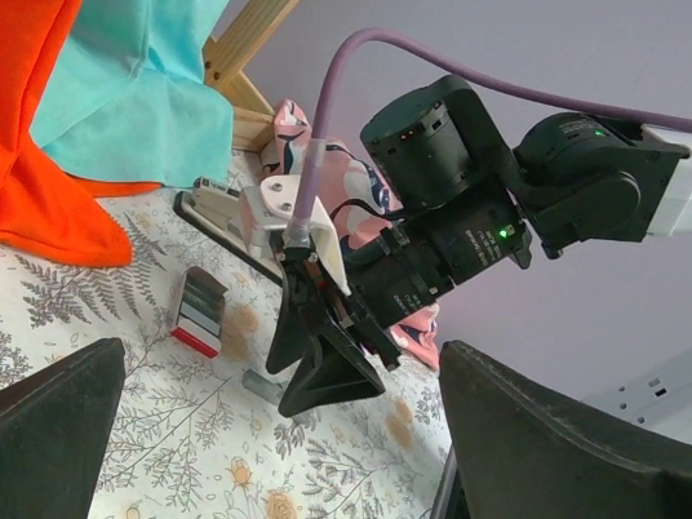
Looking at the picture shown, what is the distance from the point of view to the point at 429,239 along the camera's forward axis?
35.8 centimetres

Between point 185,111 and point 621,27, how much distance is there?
1.751 feet

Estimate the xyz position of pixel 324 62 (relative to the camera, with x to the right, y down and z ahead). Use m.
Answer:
(-0.033, -0.286, 0.817)

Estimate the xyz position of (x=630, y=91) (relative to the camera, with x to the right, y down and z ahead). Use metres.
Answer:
(0.346, -0.206, 0.721)

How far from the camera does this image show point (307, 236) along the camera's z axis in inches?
12.03

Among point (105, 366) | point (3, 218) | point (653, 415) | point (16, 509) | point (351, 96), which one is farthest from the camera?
point (351, 96)

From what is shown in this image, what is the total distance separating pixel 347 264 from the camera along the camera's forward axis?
370mm

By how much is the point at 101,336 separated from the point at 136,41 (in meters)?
0.254

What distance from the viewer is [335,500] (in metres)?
0.412

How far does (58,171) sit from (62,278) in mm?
76

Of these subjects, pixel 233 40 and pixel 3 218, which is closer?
pixel 3 218

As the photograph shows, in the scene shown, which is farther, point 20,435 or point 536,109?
point 536,109

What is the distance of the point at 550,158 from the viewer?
33.5cm

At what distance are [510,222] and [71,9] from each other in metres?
0.275

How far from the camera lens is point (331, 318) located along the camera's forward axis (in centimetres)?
34.0

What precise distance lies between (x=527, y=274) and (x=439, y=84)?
0.516 metres

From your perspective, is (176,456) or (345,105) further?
(345,105)

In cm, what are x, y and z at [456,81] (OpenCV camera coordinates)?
(6.3, -10.4, 33.6)

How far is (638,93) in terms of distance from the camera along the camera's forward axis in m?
0.720

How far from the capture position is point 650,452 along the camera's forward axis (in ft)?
0.254

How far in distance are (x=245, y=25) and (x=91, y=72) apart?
0.344 meters

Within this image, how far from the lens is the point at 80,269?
36.0cm

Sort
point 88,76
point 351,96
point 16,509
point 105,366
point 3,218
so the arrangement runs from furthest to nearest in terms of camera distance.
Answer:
1. point 351,96
2. point 88,76
3. point 3,218
4. point 105,366
5. point 16,509
